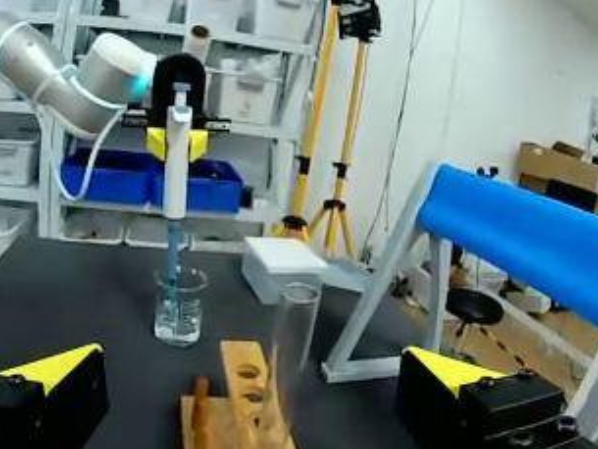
Estimate the distance between the camera and the surface at 581,85. Reply in plain English. Answer: 3.25 metres, roughly.
Estimate the distance between the camera and the surface at 332,12. Reply in plain English. Answer: 1.71 metres, roughly.
Estimate the distance between the camera and the surface at 377,32. Reply in plain English. Answer: 1.91 metres, roughly.
Estimate the distance between the camera and the surface at 583,114. Reply in plain English. Answer: 3.36 metres, roughly.
